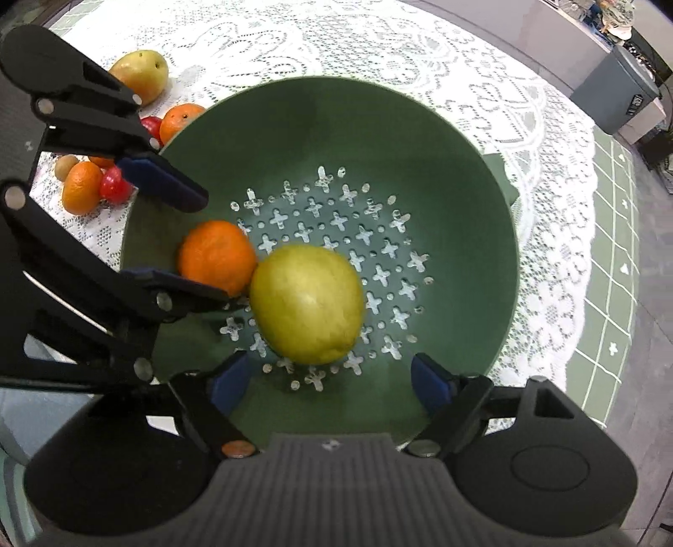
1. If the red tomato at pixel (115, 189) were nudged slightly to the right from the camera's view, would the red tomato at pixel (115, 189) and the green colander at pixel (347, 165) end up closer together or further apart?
closer together
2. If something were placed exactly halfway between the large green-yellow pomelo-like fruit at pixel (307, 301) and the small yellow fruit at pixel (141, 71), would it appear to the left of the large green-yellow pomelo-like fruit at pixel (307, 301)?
yes
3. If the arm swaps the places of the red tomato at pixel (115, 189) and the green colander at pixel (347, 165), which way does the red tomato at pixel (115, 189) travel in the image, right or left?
right
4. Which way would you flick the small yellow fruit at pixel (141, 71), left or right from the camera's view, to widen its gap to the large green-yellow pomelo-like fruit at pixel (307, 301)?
left
